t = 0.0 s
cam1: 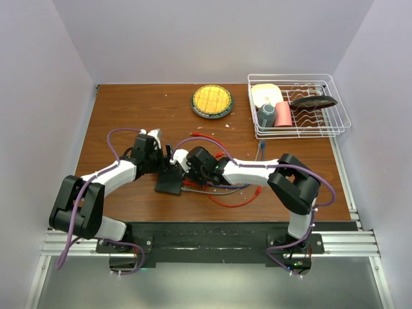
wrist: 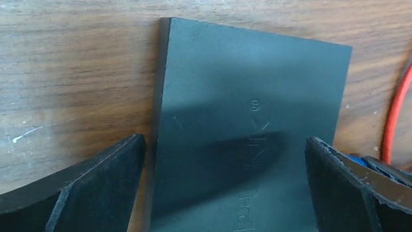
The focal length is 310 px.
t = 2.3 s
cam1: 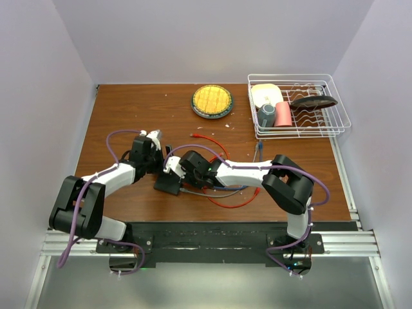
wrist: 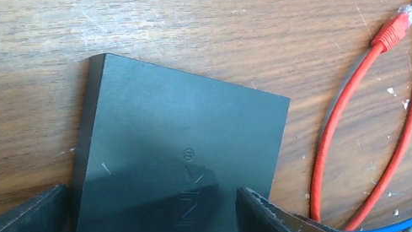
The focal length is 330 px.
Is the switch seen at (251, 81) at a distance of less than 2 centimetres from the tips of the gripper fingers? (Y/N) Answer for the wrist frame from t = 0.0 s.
N.
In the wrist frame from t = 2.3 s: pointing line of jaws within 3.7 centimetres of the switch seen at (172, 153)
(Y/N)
Y.
